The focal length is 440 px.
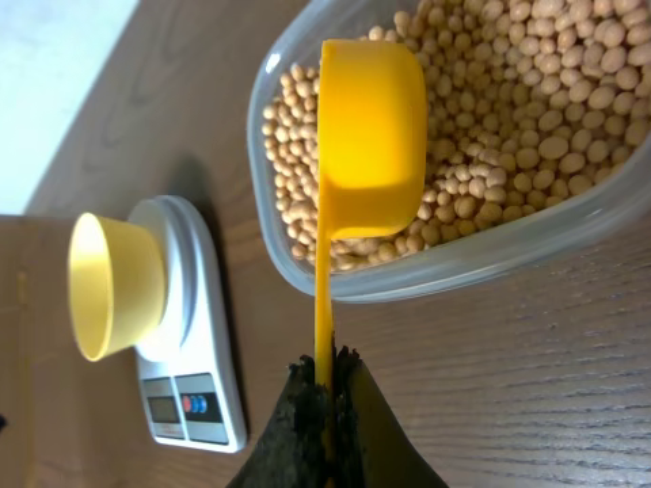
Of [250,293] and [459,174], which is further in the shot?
[250,293]

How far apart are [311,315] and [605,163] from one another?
0.622ft

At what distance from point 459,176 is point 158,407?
36.8 cm

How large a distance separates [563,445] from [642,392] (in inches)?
1.50

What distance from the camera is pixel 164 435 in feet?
1.331

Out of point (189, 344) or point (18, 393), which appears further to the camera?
point (18, 393)

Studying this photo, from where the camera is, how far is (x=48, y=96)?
0.632 m

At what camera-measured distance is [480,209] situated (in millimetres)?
155

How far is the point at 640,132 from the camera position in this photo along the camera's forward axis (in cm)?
12.8

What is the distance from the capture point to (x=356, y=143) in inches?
4.73

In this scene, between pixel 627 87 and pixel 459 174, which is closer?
pixel 627 87

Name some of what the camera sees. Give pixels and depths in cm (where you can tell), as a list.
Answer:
- clear plastic tub [537, 251]
- bright yellow scoop [370, 129]: 12.0 cm

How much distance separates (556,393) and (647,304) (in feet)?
0.162

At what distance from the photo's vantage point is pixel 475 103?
0.159m

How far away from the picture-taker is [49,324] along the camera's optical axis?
0.795 metres

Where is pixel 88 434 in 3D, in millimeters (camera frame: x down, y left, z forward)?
(274, 340, 622)

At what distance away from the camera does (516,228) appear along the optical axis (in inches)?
4.80

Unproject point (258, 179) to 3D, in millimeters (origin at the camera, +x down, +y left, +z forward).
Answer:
(-29, 31, 200)
